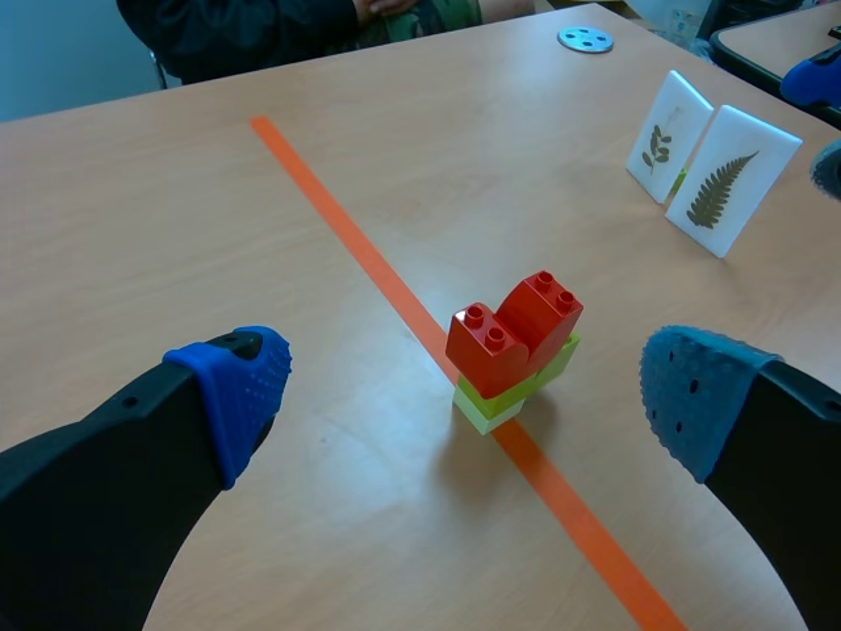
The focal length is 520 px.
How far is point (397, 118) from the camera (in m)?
0.511
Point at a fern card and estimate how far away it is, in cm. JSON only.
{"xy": [726, 179], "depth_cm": 41.0}
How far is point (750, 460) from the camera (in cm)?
8.6
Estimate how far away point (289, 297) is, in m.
0.369
